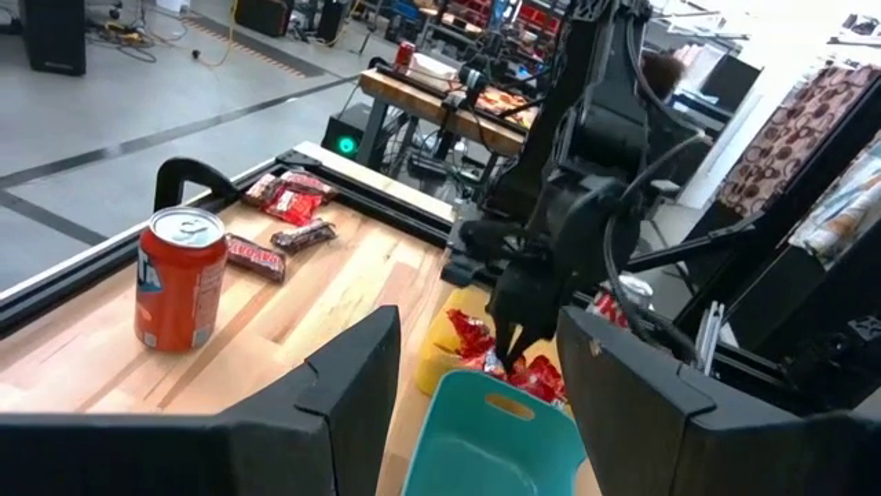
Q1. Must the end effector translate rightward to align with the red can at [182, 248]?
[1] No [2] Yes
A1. [1]

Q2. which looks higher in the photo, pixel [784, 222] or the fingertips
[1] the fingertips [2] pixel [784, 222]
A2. [2]

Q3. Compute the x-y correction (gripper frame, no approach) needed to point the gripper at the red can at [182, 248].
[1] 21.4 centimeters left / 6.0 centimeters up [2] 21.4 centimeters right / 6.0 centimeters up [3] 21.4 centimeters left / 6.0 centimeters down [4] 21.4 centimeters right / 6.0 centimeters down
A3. [3]

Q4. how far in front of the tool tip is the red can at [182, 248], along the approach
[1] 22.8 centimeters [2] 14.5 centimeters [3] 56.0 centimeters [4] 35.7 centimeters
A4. [1]

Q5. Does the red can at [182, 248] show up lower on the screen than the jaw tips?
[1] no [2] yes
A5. [1]

